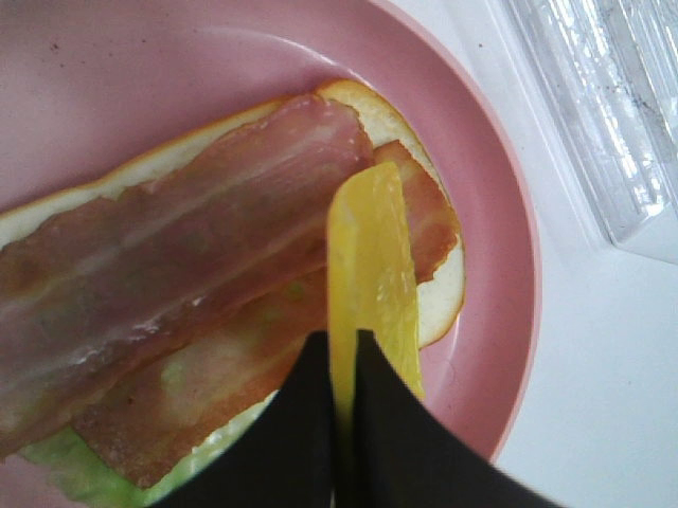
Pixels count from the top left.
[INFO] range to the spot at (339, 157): 15.7 centimetres
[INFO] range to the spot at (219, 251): 14.4 centimetres
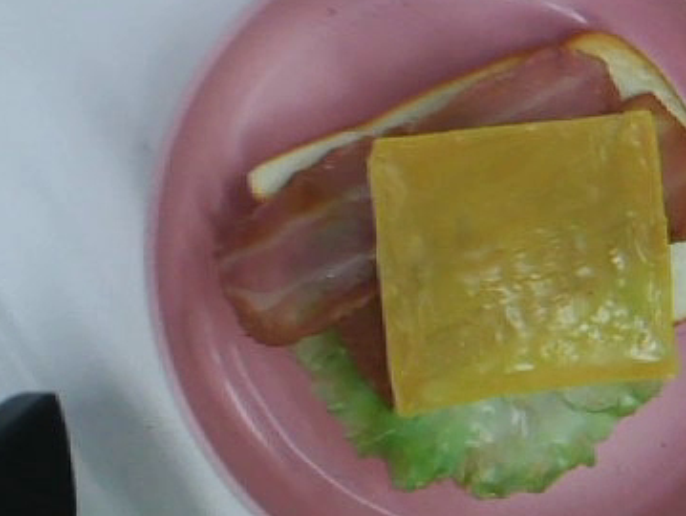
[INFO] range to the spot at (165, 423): 31.4 centimetres
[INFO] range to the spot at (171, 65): 30.9 centimetres
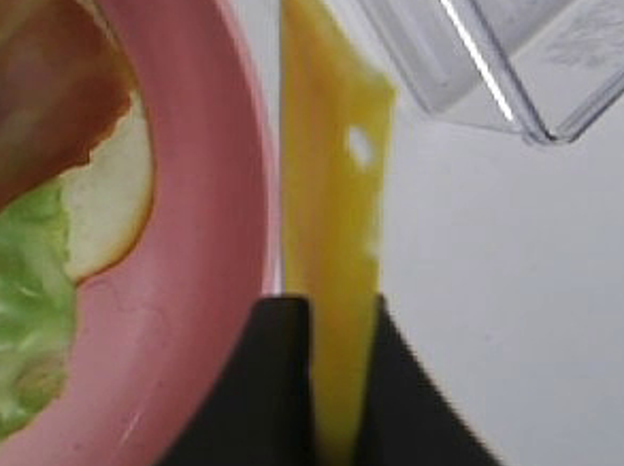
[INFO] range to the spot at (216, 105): 24.6 centimetres
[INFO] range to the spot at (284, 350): 10.4 centimetres
